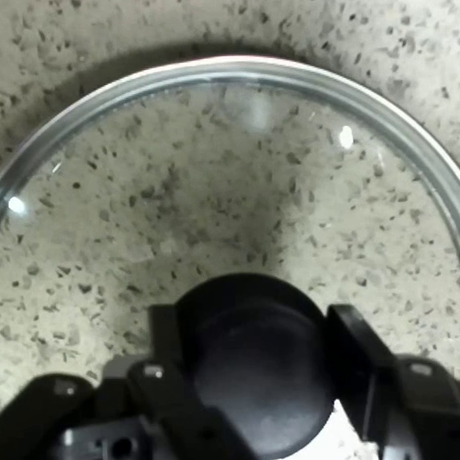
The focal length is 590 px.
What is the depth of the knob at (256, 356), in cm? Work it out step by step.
Real size: about 5.2 cm
Edges: (240, 274), (276, 458)
Apparent size = sqrt((276 - 240)^2 + (458 - 274)^2) = 187 px
Distance = focal length * real size / apparent size = 590 * 5.2 / 187 = 16.4 cm
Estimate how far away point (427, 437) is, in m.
0.098
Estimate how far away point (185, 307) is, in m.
0.166
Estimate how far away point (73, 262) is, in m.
0.203
